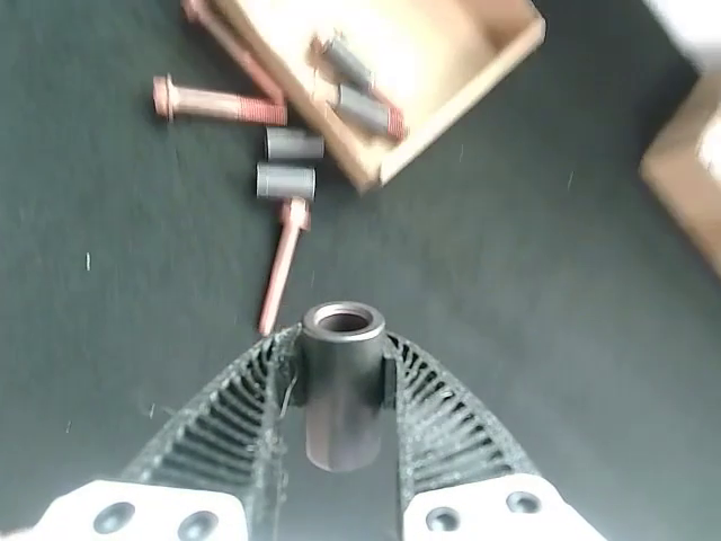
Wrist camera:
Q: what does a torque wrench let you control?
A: how tightly a fastener is turned
Q: Report the depth value at point (94, 449). No need to be exact.
A: The camera is 286 millimeters from point (94, 449).
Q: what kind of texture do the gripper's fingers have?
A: ribbed, with rows of slats
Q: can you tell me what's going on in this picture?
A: a gripper with two ribbed black fingers is holding a grey metal sleeve over a dark surface, with coppery bolts, more sleeves and an open box nearby.
Q: How do the dark grey metal sleeve located at (340, 396) and point (326, 130) compare, which is closer to the camera?
A: Closer: the dark grey metal sleeve located at (340, 396)
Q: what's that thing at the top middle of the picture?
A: it's an open, shallow tan box with some metal parts in it.
